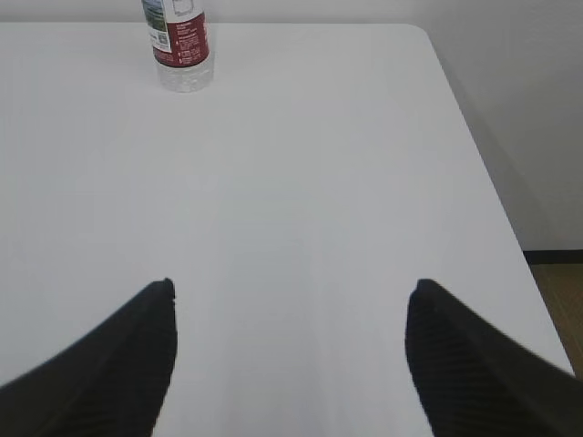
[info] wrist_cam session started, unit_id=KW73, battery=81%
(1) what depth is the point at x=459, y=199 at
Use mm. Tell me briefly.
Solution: I'd estimate 423 mm.
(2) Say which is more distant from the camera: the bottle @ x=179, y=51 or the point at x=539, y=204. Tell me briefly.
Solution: That would be the point at x=539, y=204.
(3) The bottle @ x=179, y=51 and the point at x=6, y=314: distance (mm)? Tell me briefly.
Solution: About 286 mm apart.
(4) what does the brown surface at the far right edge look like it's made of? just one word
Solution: wood
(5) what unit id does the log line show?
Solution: the unit id in the log is KW73.
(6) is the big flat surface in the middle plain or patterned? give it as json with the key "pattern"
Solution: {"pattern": "plain"}
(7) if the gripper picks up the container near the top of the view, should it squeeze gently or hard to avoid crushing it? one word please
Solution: gently
